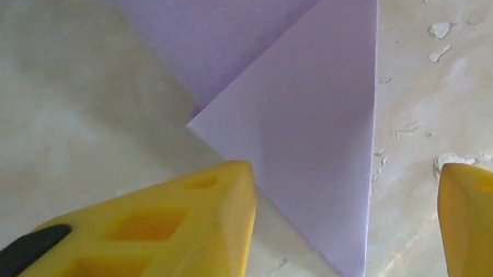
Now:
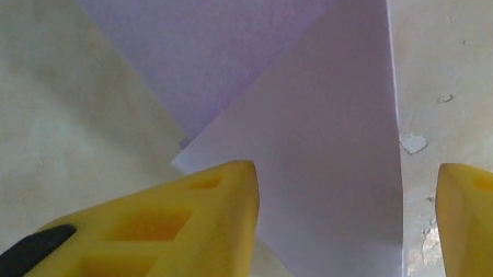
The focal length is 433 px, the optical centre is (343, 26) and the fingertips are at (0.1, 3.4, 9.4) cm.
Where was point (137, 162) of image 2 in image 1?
[141, 144]
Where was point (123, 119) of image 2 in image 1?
[130, 109]
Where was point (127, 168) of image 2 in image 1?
[131, 150]
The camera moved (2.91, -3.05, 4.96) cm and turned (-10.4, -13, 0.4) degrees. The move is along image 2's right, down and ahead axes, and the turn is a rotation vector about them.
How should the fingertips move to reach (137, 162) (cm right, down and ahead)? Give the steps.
Same point in image 1: (141, 144)
Lens distortion: small
Corrected for the turn = (141, 144) rotated by (10.4, 13, -0.4) degrees = (256, 58)
Shift in x = 256 - 137 = 119 px
Pixels from centre = 256 - 343 = -87 px
Depth = (focal length × move right - pixels from centre × move ahead) / shift = (433 × 2.91 - (-87) × 4.96) / 119 = (1260.03 - (-431.52)) / 119 = 1691.55 / 119 = 14.2 cm
Right of the camera = (x - centre x) × depth / focal length = (137 - 343) × 14.2 / 433 = -6.8 cm
Down from the camera = (y - centre y) × depth / focal length = (162 - 26) × 14.2 / 433 = 4.5 cm
From the fingertips = (right, down, depth) - fingertips = (-6.8, 4.5, 14.2) - (0.1, 3.4, 9.4) = (-6.9, 1.1, 4.8) cm
Is that point where the fingertips would close? no
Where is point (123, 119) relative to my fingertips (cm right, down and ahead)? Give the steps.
Same point in image 1: (130, 109)
Lens distortion: small
Corrected for the turn = (130, 109) rotated by (10.4, 13, -0.4) degrees = (244, 27)
Shift in x = 244 - 123 = 121 px
Pixels from centre = 244 - 343 = -99 px
Depth = (focal length × move right - pixels from centre × move ahead) / shift = (433 × 2.91 - (-99) × 4.96) / 121 = (1260.03 - (-491.04)) / 121 = 1751.07 / 121 = 14.5 cm
Right of the camera ≈ -7.5 cm
Down from the camera ≈ 3.2 cm
From the fingertips = (right, down, depth) - fingertips = (-7.5, 3.2, 14.5) - (0.1, 3.4, 9.4) = (-7.6, -0.2, 5.1) cm
Is that point where the fingertips would close? no
